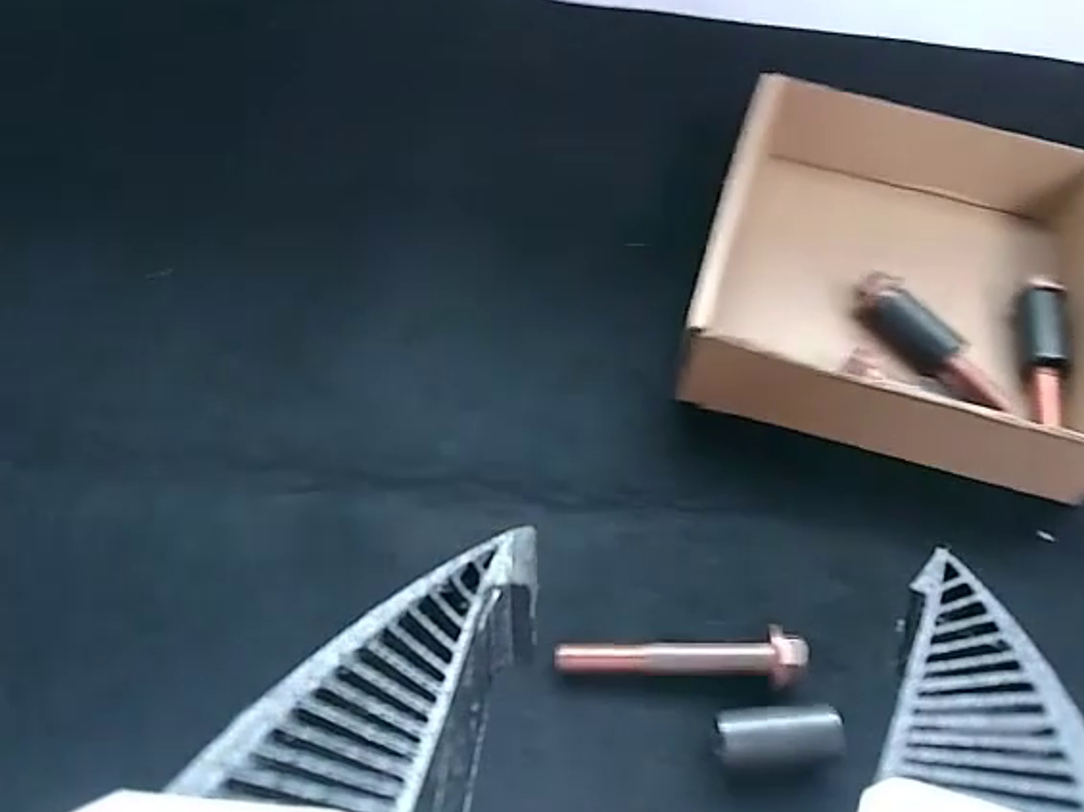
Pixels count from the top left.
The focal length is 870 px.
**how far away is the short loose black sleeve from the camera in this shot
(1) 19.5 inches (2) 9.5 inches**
(2)

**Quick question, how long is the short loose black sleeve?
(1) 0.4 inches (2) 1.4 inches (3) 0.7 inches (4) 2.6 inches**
(2)

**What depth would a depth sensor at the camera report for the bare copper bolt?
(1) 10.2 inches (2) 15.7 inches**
(1)

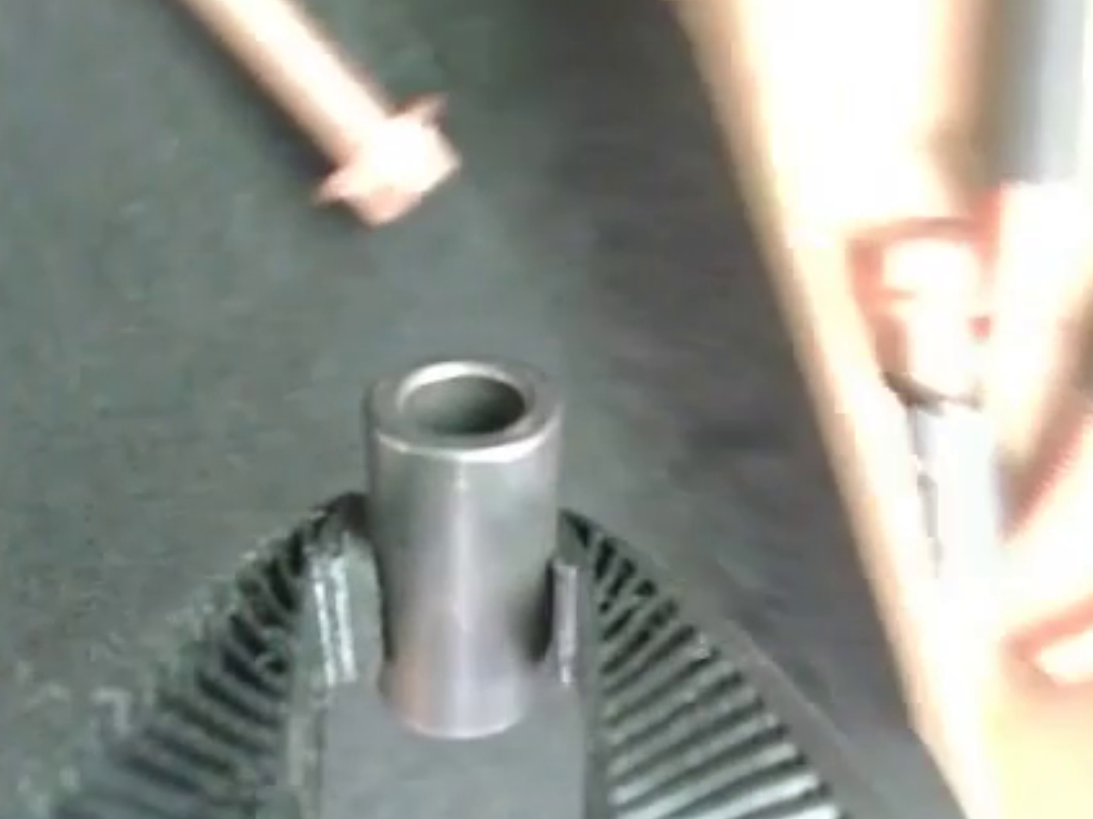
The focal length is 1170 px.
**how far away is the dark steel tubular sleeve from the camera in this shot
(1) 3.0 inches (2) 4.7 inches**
(2)

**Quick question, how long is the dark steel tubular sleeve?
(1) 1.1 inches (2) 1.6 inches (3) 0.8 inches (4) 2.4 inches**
(2)

